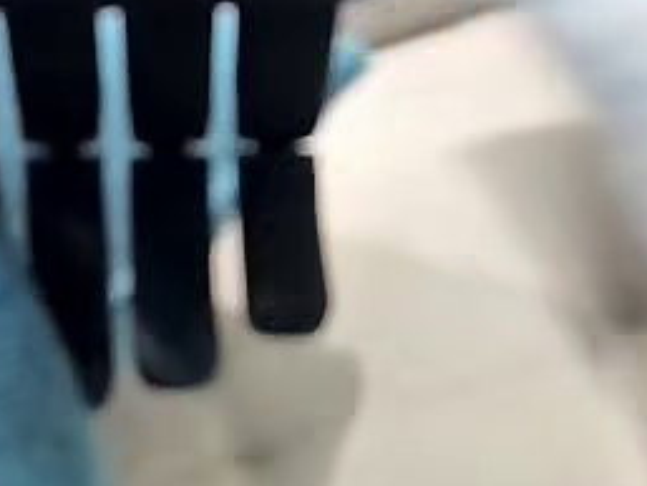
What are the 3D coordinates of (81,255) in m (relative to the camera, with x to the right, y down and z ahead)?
(-0.040, 0.002, 0.123)

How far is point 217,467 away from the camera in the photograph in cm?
37.7

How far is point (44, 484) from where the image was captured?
0.108 m

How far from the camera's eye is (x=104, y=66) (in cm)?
11.3

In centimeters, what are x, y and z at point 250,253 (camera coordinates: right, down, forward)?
(-1.3, 0.2, 13.8)

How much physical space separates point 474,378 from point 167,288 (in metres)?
0.278

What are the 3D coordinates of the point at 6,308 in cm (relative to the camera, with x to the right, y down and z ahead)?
(-4.5, 1.0, 10.4)

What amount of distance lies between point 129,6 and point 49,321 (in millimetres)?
55

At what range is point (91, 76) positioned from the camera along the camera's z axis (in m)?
0.110

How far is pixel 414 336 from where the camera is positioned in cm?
39.2

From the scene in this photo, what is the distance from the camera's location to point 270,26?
11.0cm

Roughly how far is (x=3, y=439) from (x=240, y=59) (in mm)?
66

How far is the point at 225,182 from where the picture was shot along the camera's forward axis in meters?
0.135

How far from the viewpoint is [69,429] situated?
11.1 centimetres

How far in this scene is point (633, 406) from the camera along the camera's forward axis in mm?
385
